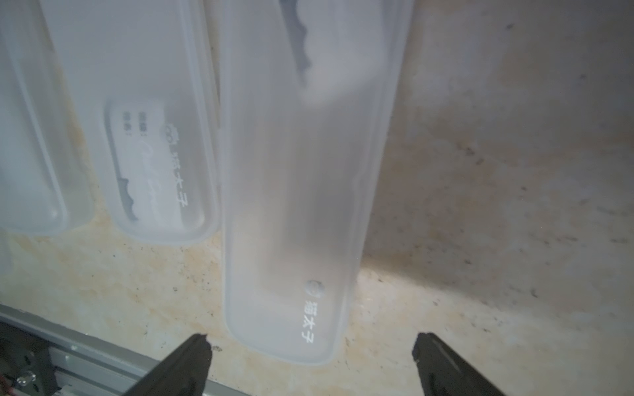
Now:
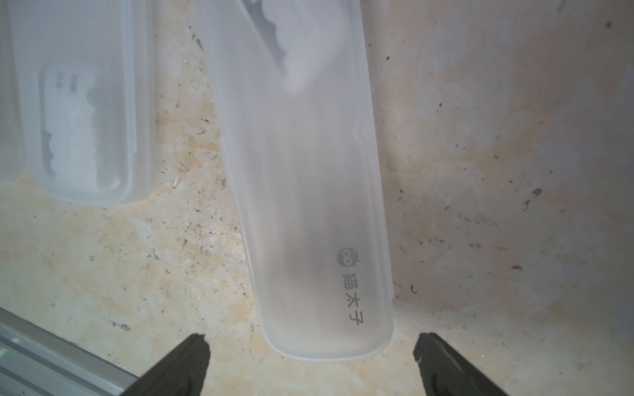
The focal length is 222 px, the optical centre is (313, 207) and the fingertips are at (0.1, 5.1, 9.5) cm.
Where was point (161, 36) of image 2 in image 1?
[217, 48]
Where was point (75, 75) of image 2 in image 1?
[143, 112]
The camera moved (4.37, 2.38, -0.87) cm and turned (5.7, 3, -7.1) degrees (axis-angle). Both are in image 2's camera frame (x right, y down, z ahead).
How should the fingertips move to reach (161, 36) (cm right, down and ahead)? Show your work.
In image 1: (217, 48)
Lens distortion: small
Corrected for the turn = (217, 48) rotated by (-5.7, -3, 7.1) degrees = (228, 66)
Shift in x = 228 - 161 = 67 px
Pixels from centre = 228 - 313 = -85 px
Depth = (focal length · move right - pixels from centre · move ahead) / shift = (222 · 4.37 - (-85) · (-0.87)) / 67 = (970.14 - 73.95) / 67 = 896.19 / 67 = 13.4 cm
Right of the camera ≈ -9.2 cm
Down from the camera ≈ -9.6 cm
From the fingertips = (right, down, depth) - fingertips = (-9.2, -9.6, 13.4) - (0.1, 5.1, 9.5) = (-9.3, -14.7, 3.9) cm
Between the fingers? no
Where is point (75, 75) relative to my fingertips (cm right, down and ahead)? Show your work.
In image 1: (143, 112)
Lens distortion: small
Corrected for the turn = (143, 112) rotated by (-5.7, -3, 7.1) degrees = (143, 113)
Shift in x = 143 - 75 = 68 px
Pixels from centre = 143 - 313 = -170 px
Depth = (focal length · move right - pixels from centre · move ahead) / shift = (222 · 4.37 - (-170) · (-0.87)) / 68 = (970.14 - 147.9) / 68 = 822.24 / 68 = 12.1 cm
Right of the camera ≈ -12.9 cm
Down from the camera ≈ -6.8 cm
From the fingertips = (right, down, depth) - fingertips = (-12.9, -6.8, 12.1) - (0.1, 5.1, 9.5) = (-13.0, -11.9, 2.6) cm
Between the fingers? no
